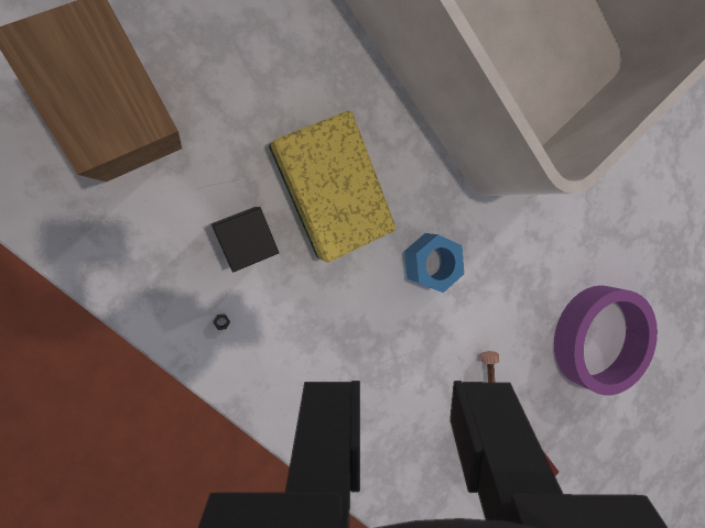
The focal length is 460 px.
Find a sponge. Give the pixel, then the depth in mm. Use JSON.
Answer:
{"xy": [333, 186], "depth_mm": 302}

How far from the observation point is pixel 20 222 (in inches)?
10.58

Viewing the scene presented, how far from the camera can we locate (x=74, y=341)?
107.3cm

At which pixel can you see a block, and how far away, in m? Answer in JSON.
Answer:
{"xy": [245, 239], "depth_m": 0.281}

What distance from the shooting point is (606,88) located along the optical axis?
0.384m

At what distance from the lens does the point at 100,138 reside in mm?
211

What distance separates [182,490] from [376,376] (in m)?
1.086

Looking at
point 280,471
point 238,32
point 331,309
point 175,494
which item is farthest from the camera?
point 280,471

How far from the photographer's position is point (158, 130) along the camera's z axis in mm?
219

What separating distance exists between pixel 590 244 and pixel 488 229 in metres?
0.110

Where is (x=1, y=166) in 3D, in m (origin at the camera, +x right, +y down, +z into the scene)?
(-0.201, -0.056, 0.262)

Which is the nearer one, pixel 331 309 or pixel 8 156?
pixel 8 156

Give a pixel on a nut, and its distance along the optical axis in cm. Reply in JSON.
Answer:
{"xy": [221, 327], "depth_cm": 31.0}

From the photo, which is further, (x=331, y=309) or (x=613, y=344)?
(x=613, y=344)

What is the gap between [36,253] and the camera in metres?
0.273

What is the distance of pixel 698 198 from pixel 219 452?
118.1 cm

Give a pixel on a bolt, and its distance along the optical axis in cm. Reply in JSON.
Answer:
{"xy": [489, 361], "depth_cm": 37.5}

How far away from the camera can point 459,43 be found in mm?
257

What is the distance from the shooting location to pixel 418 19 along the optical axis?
0.884 ft

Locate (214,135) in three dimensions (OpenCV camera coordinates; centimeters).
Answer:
(-9.0, -8.3, 29.7)

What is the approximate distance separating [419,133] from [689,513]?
51.6cm
